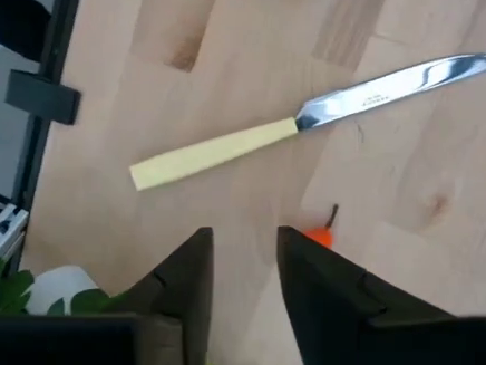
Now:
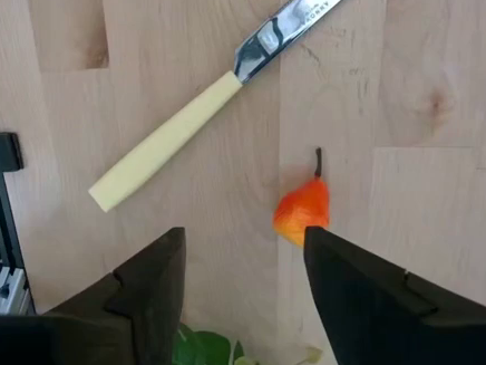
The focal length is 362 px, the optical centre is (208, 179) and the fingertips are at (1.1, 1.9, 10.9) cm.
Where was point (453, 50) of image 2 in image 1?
[465, 169]
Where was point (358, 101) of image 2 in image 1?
[382, 179]
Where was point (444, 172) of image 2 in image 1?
[426, 260]
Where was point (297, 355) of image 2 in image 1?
out of view
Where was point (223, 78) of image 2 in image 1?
[285, 121]
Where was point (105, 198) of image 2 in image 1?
[142, 178]
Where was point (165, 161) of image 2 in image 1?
[208, 167]
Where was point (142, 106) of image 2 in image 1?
[202, 115]
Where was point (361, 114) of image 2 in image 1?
[380, 191]
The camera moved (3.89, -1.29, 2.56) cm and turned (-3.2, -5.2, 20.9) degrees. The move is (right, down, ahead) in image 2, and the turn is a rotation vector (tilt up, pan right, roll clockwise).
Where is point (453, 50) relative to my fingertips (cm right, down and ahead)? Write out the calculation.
Same point in image 1: (465, 169)
Lens distortion: small
Corrected for the turn = (465, 169) rotated by (3.2, 5.2, -20.9) degrees = (494, 43)
Disparity in x = 494 - 453 = 41 px
Pixels from centre = 494 - 208 = 286 px
Depth = (focal length * move right - pixels from centre * move ahead) / disparity = (362 * 3.89 - 286 * 2.56) / 41 = (1408.18 - 732.16) / 41 = 676.02 / 41 = 16.5 cm
Right of the camera: about 11.3 cm
Down from the camera: about -6.0 cm
From the fingertips = (right, down, depth) - fingertips = (11.3, -6.0, 16.5) - (1.1, 1.9, 10.9) = (10.2, -7.9, 5.6) cm
Between the fingers? no
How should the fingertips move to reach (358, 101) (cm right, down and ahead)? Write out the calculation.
Same point in image 1: (382, 179)
Lens distortion: small
Corrected for the turn = (382, 179) rotated by (3.2, 5.2, -20.9) degrees = (409, 87)
Disparity in x = 409 - 358 = 51 px
Pixels from centre = 409 - 208 = 201 px
Depth = (focal length * move right - pixels from centre * move ahead) / disparity = (362 * 3.89 - 201 * 2.56) / 51 = (1408.18 - 514.56) / 51 = 893.62 / 51 = 17.5 cm
Right of the camera = (x - centre x) * depth / focal length = (358 - 208) * 17.5 / 362 = 7.3 cm
Down from the camera = (y - centre y) * depth / focal length = (101 - 179) * 17.5 / 362 = -3.8 cm
From the fingertips = (right, down, depth) - fingertips = (7.3, -3.8, 17.5) - (1.1, 1.9, 10.9) = (6.2, -5.7, 6.6) cm
Between the fingers? no
